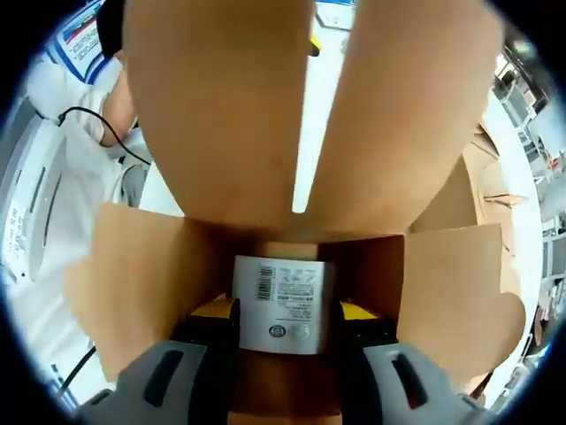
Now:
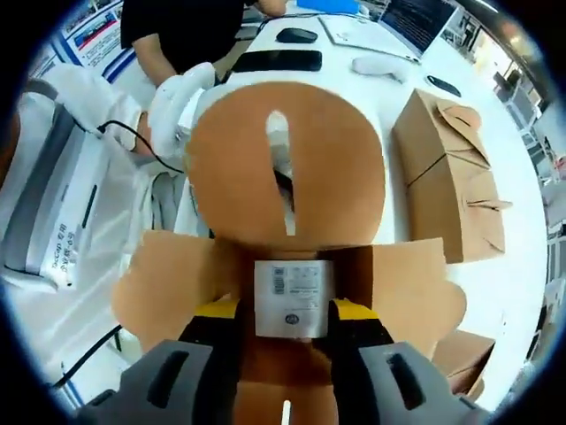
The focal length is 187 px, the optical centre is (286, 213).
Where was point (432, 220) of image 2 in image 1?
[440, 219]
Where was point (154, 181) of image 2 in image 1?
[124, 174]
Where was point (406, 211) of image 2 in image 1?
hidden
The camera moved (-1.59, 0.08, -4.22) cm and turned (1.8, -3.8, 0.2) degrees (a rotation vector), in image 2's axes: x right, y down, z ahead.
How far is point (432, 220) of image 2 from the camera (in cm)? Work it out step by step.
Match in image 1: (440, 219)
Lens distortion: too large to triangulate
Depth by eye ~ 14.1 cm
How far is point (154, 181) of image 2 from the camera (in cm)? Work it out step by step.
Match in image 1: (124, 174)
Lens distortion: too large to triangulate
Depth by eye ~ 32.7 cm
